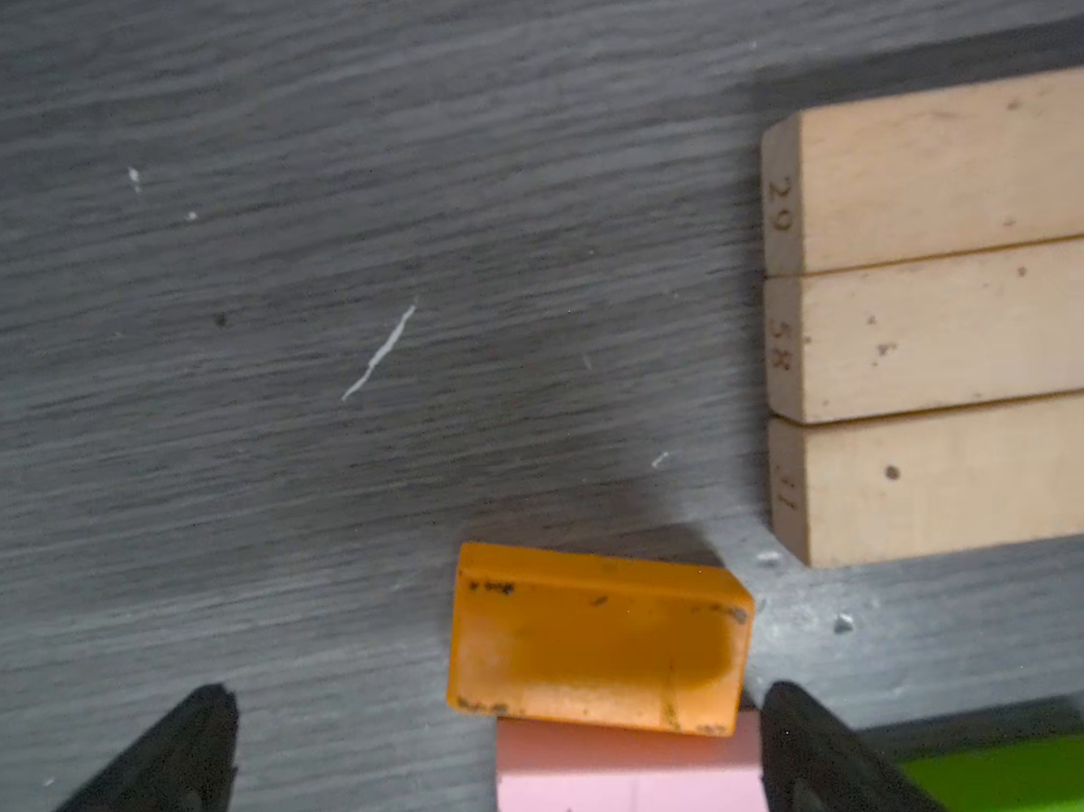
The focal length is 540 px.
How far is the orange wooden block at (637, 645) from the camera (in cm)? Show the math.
True size ~ 5.7 cm
Edge pixels: (452, 626), (747, 657)
Apparent size = sqrt((747 - 452)**2 + (657 - 626)**2) = 297 px
Depth = focal length * true size / apparent size = 540 * 5.7 / 297 = 10.4 cm
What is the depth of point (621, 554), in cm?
11.7
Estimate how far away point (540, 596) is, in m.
0.104
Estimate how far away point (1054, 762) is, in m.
0.115
